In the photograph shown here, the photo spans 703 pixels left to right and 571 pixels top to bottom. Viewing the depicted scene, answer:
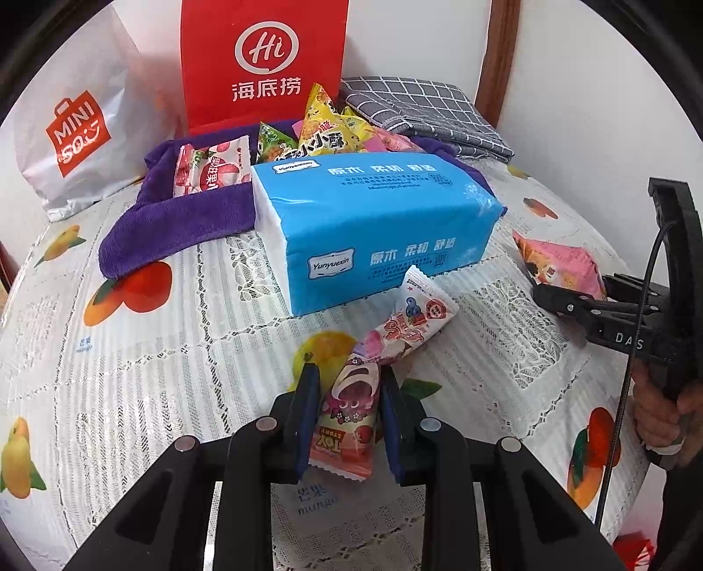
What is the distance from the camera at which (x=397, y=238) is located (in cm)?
14.0

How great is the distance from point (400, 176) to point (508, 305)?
11.8 centimetres

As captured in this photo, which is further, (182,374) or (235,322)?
(235,322)

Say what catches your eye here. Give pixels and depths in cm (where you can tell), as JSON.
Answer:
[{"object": "folded grey checked cloth", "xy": [421, 114], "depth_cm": 35.2}, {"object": "blue tissue pack", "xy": [377, 229], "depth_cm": 13.0}, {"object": "purple towel", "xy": [175, 219], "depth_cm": 16.2}, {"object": "red paper bag", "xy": [263, 61]}, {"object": "white Miniso bag", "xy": [79, 131]}, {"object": "fruit-print tablecloth", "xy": [131, 351], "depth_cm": 12.0}]

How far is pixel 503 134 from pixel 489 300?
0.674m

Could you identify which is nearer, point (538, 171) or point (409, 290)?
point (409, 290)

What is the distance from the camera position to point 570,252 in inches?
6.12

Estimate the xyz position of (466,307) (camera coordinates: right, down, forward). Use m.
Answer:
(0.079, 0.001, 0.166)

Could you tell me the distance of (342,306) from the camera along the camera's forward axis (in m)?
0.156

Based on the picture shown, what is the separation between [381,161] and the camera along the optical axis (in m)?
0.160

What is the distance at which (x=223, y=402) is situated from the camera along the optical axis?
11.3 centimetres

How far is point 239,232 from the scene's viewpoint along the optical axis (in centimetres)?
19.1

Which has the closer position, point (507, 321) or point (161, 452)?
point (161, 452)

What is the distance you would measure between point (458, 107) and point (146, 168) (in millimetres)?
603

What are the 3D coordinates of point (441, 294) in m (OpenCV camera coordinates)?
(0.055, -0.007, 0.152)

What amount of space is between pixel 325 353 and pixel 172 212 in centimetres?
15.0

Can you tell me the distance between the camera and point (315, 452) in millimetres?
96

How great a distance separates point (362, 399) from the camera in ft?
0.344
